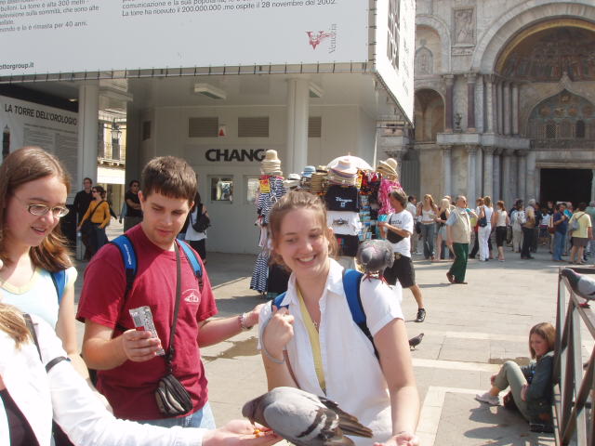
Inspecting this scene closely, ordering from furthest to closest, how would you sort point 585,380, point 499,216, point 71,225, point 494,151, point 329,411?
point 494,151, point 499,216, point 71,225, point 585,380, point 329,411

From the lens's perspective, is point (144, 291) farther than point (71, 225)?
No

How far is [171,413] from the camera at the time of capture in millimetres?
2521

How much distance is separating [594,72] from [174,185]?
115 ft

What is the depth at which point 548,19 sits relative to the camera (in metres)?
30.5

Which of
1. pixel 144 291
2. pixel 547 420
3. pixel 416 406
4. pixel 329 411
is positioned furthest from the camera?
pixel 547 420

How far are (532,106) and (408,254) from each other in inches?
1140

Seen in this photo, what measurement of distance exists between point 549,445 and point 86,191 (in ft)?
38.5

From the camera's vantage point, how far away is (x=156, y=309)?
8.54ft

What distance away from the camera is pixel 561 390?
13.5 ft

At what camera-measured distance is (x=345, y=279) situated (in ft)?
7.59

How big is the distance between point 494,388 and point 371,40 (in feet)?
24.2

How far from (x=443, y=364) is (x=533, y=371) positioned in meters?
1.62

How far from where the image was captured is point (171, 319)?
8.72 ft

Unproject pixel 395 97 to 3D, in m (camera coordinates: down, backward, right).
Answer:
(-2.94, -14.33, 2.29)

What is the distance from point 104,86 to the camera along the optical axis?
14695 mm

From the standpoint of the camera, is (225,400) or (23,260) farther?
(225,400)

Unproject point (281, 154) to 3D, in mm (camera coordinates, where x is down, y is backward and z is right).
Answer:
(-1865, -16750, -444)

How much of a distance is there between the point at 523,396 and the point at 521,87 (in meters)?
32.4

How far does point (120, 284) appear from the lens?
8.36ft

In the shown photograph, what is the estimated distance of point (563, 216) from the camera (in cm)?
1925

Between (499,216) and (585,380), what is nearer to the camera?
(585,380)

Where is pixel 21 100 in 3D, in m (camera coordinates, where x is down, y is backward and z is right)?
(-2.95, -14.79, -6.64)
